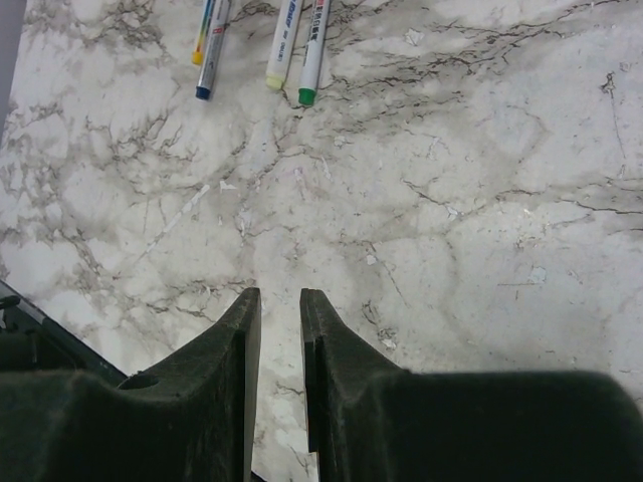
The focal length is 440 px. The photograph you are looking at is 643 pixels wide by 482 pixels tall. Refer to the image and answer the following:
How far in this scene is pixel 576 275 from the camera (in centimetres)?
18.5

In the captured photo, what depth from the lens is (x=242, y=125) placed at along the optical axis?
0.31 metres

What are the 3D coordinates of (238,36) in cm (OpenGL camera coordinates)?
(-6.2, 15.2, -32.1)

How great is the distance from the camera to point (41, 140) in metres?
0.51

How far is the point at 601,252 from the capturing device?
0.18m

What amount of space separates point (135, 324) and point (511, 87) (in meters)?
0.33

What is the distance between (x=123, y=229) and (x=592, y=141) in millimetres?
358

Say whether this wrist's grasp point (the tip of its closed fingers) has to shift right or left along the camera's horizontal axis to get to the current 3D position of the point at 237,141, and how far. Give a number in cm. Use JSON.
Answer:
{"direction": "left", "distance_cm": 4.7}

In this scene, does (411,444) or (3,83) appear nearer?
(411,444)

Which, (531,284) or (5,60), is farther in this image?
(5,60)

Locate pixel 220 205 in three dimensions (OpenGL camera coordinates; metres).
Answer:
(-0.074, 0.026, -0.315)

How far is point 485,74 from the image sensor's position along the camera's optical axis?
215 millimetres

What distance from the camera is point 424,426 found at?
3.2 centimetres

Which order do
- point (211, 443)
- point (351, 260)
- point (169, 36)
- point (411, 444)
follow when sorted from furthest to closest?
point (169, 36)
point (351, 260)
point (211, 443)
point (411, 444)

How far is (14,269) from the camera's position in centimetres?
52.5

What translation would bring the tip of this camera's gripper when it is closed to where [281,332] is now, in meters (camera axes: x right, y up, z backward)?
(-0.012, -0.038, -0.123)

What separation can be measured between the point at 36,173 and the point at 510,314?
54.7 centimetres

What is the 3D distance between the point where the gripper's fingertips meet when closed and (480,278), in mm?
105

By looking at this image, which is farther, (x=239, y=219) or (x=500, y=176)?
(x=239, y=219)

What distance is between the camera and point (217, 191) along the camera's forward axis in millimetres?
318

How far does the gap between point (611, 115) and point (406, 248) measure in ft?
0.34

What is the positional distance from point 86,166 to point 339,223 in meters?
0.32

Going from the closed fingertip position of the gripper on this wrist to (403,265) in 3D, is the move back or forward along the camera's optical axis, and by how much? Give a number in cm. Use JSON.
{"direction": "forward", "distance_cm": 8.1}

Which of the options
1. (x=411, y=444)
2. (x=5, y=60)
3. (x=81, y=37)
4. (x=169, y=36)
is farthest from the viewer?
(x=5, y=60)

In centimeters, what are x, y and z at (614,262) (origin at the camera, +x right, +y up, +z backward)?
(11.7, -0.9, -17.8)

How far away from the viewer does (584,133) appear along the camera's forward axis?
0.19 metres

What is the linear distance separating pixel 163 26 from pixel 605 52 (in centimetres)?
34.3
